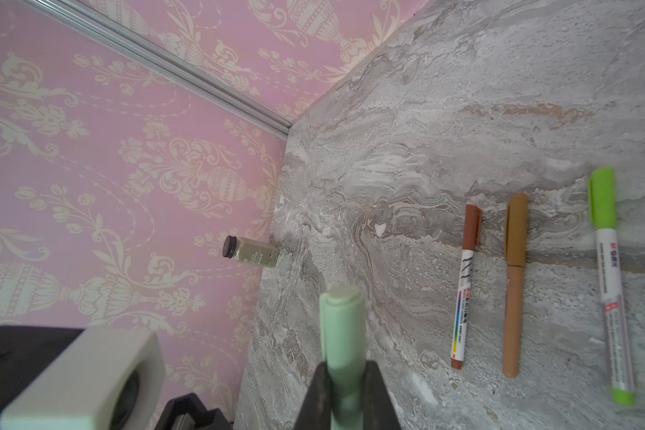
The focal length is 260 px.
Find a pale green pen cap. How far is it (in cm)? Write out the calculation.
Pixel: (603, 176)
Endpoints: (600, 168), (603, 228)
Apparent size = √((603 − 600)² + (228 − 168)²) = 60 px
Actual size ≈ 4.1 cm
Distance = focal length × actual size ÷ apparent size = 260 × 4.1 ÷ 60 = 17.8 cm
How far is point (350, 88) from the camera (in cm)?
51.6
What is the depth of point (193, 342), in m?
0.587
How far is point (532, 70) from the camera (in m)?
0.250
